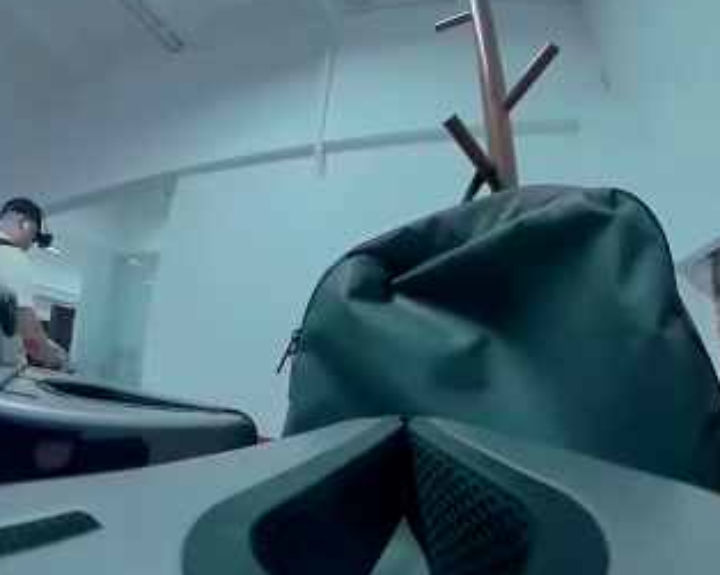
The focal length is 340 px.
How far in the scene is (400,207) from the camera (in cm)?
150.7

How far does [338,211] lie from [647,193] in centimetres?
136.2

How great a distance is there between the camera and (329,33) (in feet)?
6.027

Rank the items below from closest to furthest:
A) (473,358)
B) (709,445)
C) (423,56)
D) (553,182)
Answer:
(709,445) → (473,358) → (553,182) → (423,56)

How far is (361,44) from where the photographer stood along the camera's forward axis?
173.1 centimetres

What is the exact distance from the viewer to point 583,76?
1271 mm

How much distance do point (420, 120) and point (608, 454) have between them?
1.653 metres

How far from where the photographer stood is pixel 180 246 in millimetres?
1931

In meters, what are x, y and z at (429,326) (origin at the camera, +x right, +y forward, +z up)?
(0.047, 0.233, -0.027)

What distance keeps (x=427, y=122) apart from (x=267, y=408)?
1.522 m

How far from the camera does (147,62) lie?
8.265ft

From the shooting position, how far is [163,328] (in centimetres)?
185.9

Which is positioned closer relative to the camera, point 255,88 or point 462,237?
point 462,237

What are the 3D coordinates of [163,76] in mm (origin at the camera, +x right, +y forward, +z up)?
(-1617, 2350, 1632)

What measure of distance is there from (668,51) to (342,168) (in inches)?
56.96

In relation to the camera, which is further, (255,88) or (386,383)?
(255,88)

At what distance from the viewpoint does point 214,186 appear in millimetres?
1917

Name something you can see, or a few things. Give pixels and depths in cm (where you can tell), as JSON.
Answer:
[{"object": "person", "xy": [19, 282]}, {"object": "backpack", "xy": [521, 331], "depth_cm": 18.9}]
